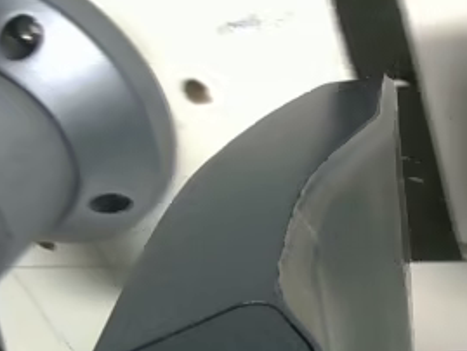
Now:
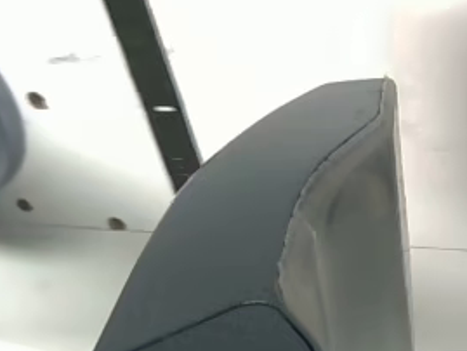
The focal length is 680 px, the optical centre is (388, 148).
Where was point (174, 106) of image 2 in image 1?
[406, 77]
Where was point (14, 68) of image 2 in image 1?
[168, 46]
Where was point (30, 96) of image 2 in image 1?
[187, 85]
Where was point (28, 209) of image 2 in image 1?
hidden
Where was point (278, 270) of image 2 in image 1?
on the gripper
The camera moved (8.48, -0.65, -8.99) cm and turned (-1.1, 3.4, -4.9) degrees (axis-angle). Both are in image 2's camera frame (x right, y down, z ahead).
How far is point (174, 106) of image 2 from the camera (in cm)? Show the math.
Same point in image 1: (406, 77)
Lens distortion: small
Without the rotation = (406, 77) rotated by (1.1, -3.4, 4.9) degrees = (372, 64)
Shift in x = 372 - 174 = 198 px
Pixels from centre = 372 - 388 = -16 px
Depth = (focal length · move right - pixels from centre · move ahead) / shift = (680 · 8.48 - (-16) · (-8.99)) / 198 = (5766.4 - 143.84) / 198 = 5622.56 / 198 = 28.4 cm
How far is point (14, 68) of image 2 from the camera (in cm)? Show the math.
Same point in image 1: (168, 46)
Lens distortion: small
Without the rotation = (168, 46) rotated by (1.1, -3.4, 4.9) degrees = (132, 10)
Shift in x = 132 - 14 = 118 px
Pixels from centre = 132 - 388 = -256 px
Depth = (focal length · move right - pixels from centre · move ahead) / shift = (680 · 8.48 - (-256) · (-8.99)) / 118 = (5766.4 - 2301.44) / 118 = 3464.96 / 118 = 29.4 cm
